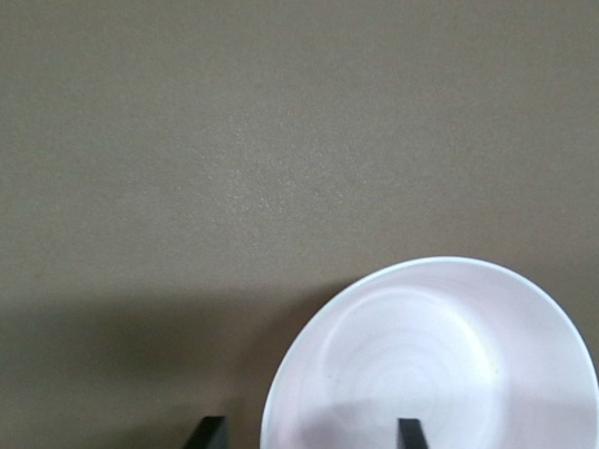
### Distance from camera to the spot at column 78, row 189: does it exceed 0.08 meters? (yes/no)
yes

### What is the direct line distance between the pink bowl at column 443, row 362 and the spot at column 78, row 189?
roughly 0.152 meters

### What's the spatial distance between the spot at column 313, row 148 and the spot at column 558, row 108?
roughly 0.108 meters

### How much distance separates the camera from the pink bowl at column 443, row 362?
roughly 0.195 meters

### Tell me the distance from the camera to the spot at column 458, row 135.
roughly 0.203 meters

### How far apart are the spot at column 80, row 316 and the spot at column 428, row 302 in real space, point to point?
roughly 0.130 meters

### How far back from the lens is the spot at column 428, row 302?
roughly 0.196 meters

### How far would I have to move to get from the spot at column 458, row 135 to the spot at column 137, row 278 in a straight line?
roughly 0.137 meters

